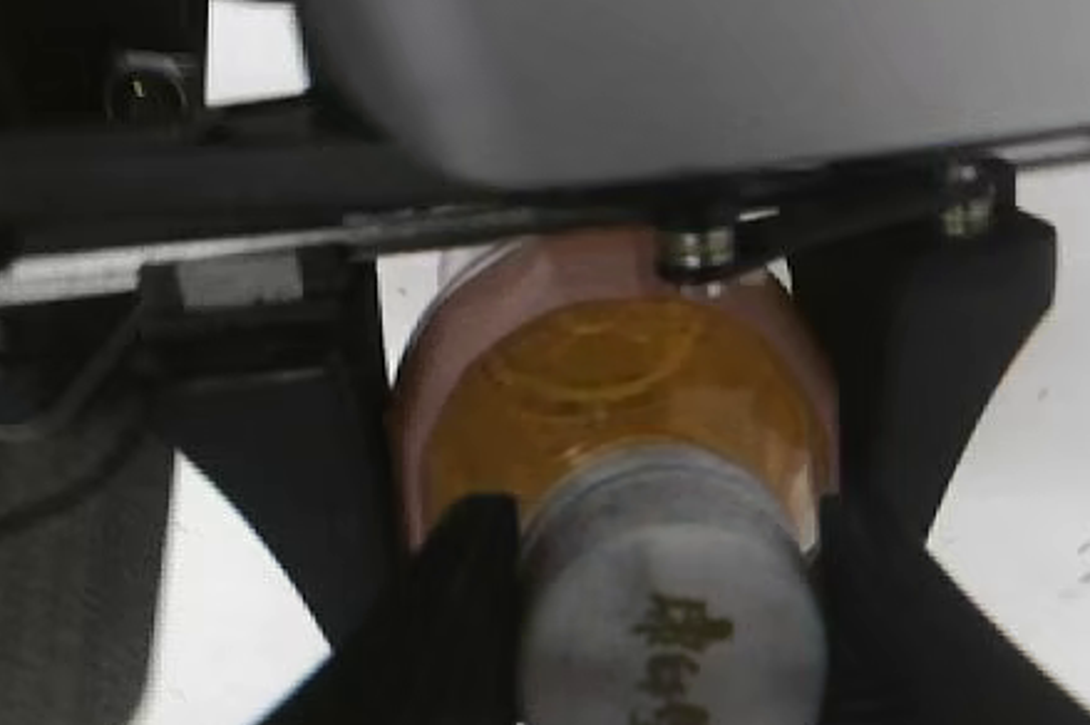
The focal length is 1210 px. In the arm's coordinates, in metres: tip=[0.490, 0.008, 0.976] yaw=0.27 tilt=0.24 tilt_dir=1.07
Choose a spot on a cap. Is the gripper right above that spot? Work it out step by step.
Cap: at (674, 646)
Where the gripper would land: (674, 595)
Error right in the picture: about -0.002 m
Error up in the picture: about 0.003 m
Picture right, in the arm's axes = (cos(yaw), sin(yaw)) = (cos(0.27), sin(0.27)) = (0.964, 0.267)
Picture up, in the arm's axes = (-sin(yaw), cos(yaw)) = (-0.267, 0.964)
Move = error right * picture right + error up * picture up = -0.002 * (0.964, 0.267) + 0.003 * (-0.267, 0.964) = (-0.003, 0.002) m
Target = tip + move = (0.490, 0.008) + (-0.003, 0.002) = (0.487, 0.010) m
Length of the move = sqrt((-0.003)^2 + 0.002^2) = 0.004 m
Lined up (within 0.02 m)? 0.004 < 0.02, so yes
